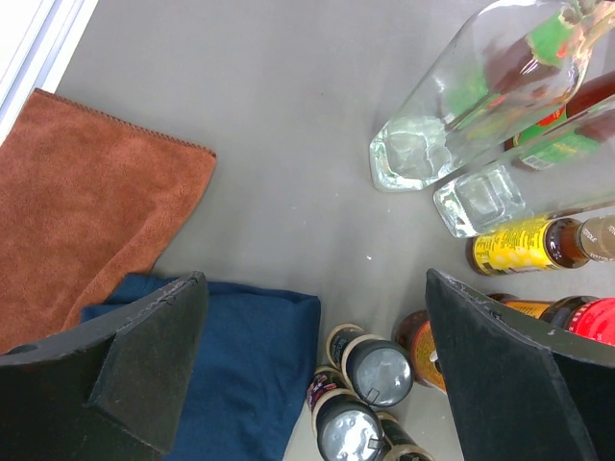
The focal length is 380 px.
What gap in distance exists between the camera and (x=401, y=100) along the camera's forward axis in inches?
14.79

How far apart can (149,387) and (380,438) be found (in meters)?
0.175

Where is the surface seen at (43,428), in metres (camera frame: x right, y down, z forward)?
(-0.046, 0.034, 0.064)

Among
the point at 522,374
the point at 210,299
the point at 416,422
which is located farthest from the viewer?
the point at 416,422

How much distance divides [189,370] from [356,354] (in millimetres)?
133

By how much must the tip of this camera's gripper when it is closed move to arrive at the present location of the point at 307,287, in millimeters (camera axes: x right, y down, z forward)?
(-5, 32, 188)

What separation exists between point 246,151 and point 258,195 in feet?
0.142

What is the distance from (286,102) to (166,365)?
0.979 feet

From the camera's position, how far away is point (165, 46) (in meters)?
0.351

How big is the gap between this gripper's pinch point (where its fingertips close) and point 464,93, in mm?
139

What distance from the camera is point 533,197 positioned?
256 mm

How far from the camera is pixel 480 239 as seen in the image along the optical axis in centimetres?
34.1

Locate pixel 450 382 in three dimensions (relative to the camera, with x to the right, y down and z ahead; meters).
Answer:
(0.044, 0.049, 0.120)

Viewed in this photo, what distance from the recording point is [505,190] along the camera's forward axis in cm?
27.8

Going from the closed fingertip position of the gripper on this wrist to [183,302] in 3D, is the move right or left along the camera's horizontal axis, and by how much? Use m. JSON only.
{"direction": "left", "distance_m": 0.043}

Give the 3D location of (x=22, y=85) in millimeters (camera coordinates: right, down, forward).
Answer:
(-268, -134, 344)

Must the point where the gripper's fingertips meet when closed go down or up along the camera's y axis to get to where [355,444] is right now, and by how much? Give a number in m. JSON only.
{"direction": "down", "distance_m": 0.109}

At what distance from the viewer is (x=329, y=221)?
1.143 ft

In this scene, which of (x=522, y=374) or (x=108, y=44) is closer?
(x=522, y=374)

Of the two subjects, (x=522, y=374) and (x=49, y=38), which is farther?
(x=49, y=38)

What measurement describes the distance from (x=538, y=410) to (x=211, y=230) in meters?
0.295

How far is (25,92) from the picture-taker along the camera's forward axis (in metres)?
0.342

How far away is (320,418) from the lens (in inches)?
9.18

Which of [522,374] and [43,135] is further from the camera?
[43,135]

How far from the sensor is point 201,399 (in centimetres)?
26.8

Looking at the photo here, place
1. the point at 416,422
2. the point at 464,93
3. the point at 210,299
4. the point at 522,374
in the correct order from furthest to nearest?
the point at 416,422
the point at 210,299
the point at 464,93
the point at 522,374

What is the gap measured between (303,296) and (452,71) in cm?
20.9
